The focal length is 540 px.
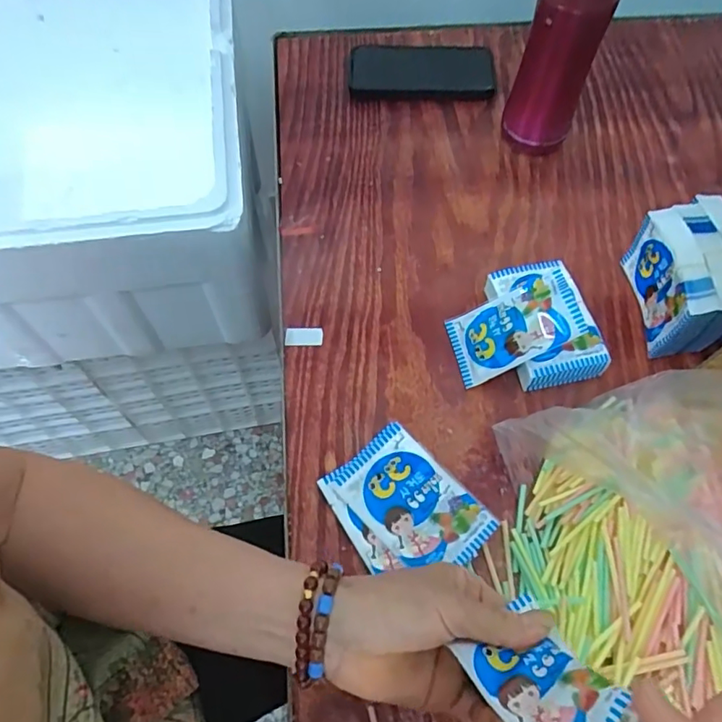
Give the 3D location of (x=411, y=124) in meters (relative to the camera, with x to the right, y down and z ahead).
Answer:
(0.057, -0.269, 0.617)

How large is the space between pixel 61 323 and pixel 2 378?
25.9 centimetres

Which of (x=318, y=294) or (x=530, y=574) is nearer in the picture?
(x=530, y=574)

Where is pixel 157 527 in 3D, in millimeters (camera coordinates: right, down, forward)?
(-123, 100, 327)

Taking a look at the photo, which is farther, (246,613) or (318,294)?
(318,294)

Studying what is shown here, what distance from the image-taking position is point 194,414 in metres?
1.022

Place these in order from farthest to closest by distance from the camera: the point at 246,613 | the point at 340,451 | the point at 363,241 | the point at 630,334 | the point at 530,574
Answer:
the point at 363,241 → the point at 630,334 → the point at 340,451 → the point at 530,574 → the point at 246,613

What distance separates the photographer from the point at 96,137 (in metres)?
0.872

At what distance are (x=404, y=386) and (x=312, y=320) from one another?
10.2cm

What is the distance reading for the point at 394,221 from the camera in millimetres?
541

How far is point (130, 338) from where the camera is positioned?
66.2cm

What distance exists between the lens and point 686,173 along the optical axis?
0.577 meters

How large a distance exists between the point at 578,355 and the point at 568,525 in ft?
0.447

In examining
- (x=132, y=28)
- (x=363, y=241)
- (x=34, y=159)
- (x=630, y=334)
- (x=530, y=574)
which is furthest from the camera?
(x=34, y=159)

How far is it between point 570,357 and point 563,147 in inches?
10.80

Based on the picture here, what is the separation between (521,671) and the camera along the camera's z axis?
0.924ft

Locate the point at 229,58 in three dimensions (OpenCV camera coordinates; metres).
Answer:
(-0.158, -0.364, 0.653)

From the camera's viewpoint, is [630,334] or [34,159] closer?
[630,334]

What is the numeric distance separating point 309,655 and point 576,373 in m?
0.301

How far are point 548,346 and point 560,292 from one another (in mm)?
43

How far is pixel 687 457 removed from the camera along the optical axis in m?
0.384

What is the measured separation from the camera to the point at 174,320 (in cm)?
64.1

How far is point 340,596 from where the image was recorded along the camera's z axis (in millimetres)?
296
